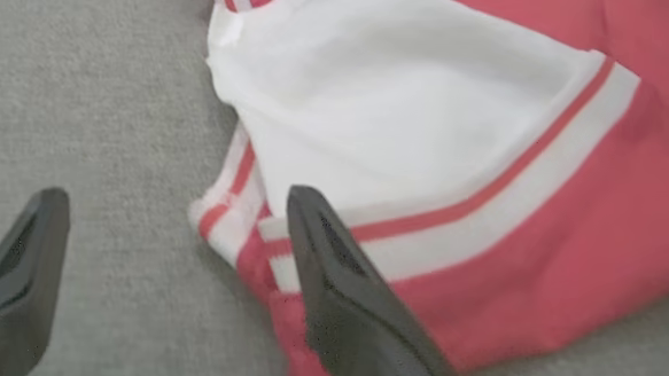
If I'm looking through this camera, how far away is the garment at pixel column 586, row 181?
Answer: 17.5 centimetres.
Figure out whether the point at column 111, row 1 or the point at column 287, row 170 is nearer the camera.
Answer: The point at column 287, row 170.
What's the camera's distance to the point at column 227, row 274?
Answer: 13.2 centimetres.
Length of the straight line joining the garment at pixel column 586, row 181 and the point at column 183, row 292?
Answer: 11.5 centimetres.
